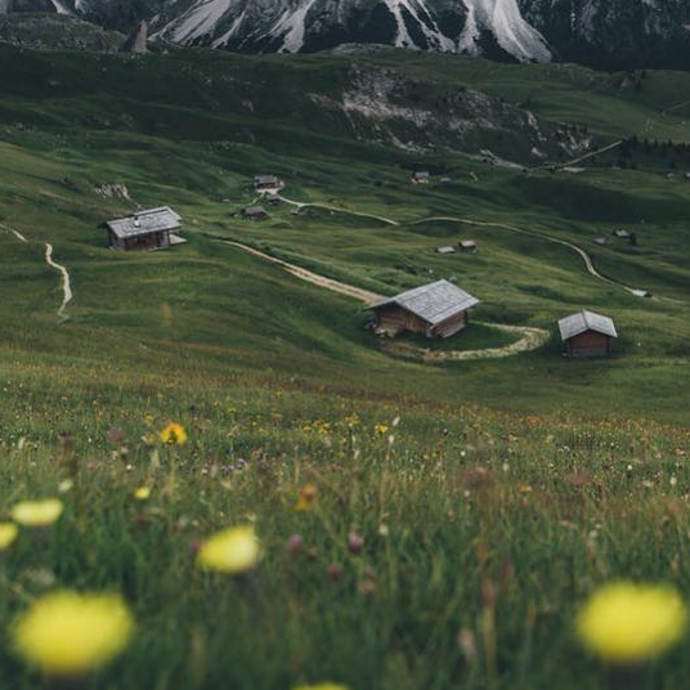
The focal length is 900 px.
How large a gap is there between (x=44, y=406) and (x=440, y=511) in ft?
58.6

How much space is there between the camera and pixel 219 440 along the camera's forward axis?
54.2 feet

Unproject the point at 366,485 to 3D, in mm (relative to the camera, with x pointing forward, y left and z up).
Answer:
(6170, -143, -962)

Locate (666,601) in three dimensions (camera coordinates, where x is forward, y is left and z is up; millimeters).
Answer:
(1776, -624, -500)

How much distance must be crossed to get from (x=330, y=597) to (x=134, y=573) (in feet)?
2.86

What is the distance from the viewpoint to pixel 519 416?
113ft

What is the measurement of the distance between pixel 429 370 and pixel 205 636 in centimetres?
7590

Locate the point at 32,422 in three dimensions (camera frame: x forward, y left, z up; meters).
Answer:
(16.99, 5.90, -1.48)

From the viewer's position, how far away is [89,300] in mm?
78208

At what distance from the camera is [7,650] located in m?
2.59

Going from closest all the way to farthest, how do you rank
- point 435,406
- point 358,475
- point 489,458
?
point 358,475
point 489,458
point 435,406

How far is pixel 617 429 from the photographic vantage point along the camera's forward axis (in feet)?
96.8

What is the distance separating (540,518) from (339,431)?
14.5 m

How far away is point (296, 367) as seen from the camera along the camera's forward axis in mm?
65325

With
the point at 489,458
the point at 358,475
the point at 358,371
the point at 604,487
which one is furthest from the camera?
the point at 358,371

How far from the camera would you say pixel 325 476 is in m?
6.53

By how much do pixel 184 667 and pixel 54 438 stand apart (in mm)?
13514

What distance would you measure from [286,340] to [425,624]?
74543mm

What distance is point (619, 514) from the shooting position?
6.14 metres

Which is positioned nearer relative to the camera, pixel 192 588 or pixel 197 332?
pixel 192 588

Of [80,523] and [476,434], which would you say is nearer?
[80,523]

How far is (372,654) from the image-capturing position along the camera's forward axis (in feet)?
8.91

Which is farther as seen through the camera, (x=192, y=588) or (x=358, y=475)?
(x=358, y=475)
